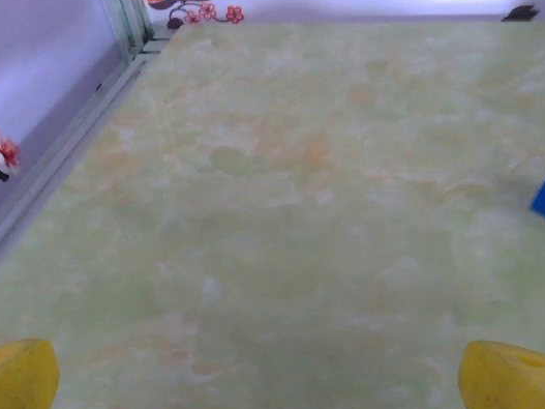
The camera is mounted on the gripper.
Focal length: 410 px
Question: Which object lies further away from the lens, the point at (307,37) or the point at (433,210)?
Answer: point at (307,37)

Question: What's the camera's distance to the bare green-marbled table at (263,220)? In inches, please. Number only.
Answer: 9.4

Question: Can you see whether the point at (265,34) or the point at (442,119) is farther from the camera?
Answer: point at (265,34)

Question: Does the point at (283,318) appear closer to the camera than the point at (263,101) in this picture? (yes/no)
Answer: Yes

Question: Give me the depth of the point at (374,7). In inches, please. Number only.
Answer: 16.3

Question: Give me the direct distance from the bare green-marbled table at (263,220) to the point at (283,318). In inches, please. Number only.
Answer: 2.5

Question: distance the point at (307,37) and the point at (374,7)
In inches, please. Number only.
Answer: 3.3

